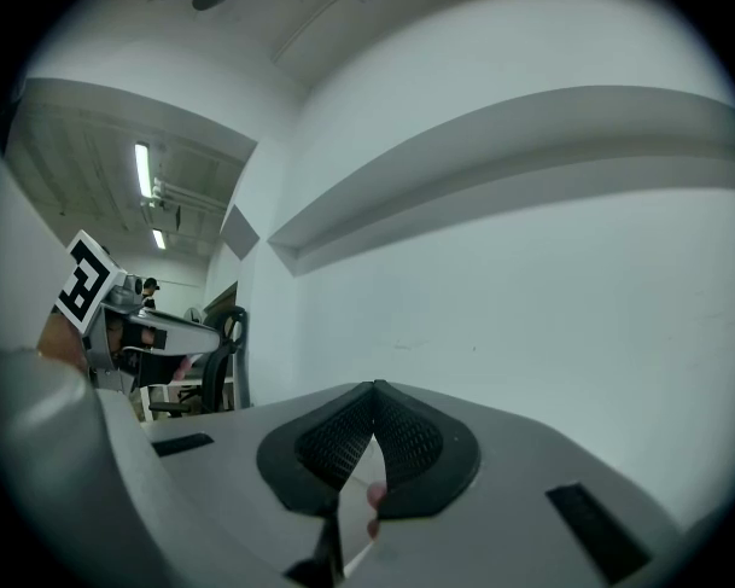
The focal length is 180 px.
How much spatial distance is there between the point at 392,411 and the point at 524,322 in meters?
0.347

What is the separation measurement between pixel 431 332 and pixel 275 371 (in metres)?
0.677

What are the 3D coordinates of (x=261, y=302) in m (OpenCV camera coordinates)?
(-0.453, 0.037, 0.718)

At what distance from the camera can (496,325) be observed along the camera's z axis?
0.316 metres

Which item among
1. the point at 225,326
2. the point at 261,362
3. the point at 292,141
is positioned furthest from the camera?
the point at 292,141

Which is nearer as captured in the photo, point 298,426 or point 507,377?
point 298,426

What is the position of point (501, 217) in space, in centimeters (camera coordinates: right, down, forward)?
(29.4, -16.8, 32.8)

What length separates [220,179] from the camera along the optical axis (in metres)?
1.979

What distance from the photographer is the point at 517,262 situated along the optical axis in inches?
11.90

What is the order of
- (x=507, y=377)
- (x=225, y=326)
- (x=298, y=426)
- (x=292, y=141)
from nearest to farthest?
(x=298, y=426) < (x=507, y=377) < (x=225, y=326) < (x=292, y=141)

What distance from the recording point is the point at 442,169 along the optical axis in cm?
39.4

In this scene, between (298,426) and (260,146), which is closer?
(298,426)

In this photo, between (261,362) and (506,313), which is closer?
(506,313)

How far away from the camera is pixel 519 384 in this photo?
267mm

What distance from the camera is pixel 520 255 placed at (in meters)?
0.298

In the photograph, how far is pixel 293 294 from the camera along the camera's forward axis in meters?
0.830

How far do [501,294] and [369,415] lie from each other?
0.354 meters

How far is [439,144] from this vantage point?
1.044 feet

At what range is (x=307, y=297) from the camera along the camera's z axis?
754 millimetres

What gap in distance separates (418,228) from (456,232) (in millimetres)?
106

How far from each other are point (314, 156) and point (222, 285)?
1.861 metres

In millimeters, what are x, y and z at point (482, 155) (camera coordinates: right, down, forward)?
(273, -334, 328)

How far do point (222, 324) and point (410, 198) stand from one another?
78.8 centimetres
